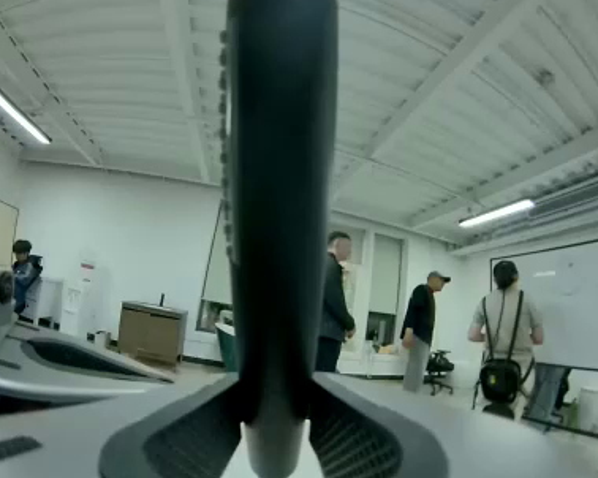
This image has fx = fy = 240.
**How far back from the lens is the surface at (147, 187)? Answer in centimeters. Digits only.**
311.9

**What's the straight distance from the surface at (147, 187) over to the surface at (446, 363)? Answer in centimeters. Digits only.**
524.5

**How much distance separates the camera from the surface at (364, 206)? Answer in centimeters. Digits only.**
390.1

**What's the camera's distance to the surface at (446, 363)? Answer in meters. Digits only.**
3.098

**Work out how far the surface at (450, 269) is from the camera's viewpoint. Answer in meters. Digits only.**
4.276

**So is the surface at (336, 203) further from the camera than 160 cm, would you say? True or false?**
true

